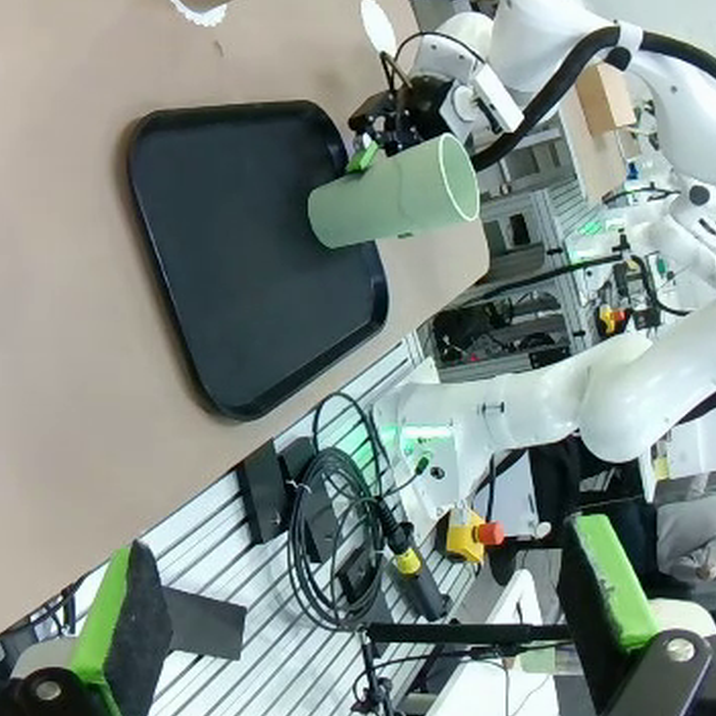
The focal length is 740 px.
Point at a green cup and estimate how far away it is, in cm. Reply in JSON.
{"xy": [423, 188], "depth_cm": 67.8}
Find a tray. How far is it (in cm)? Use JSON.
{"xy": [268, 304], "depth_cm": 66.6}
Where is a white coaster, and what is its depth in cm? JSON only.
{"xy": [209, 19], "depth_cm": 67.3}
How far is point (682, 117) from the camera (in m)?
0.70
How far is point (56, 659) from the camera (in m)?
0.10
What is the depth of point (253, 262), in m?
0.66
